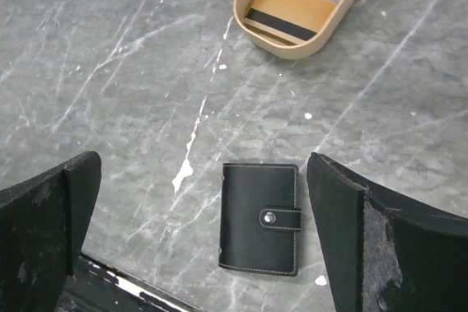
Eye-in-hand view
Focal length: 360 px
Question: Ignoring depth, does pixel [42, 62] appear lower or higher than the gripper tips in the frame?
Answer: higher

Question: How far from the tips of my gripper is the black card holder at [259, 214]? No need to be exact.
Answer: 22 cm

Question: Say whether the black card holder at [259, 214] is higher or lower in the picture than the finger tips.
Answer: lower

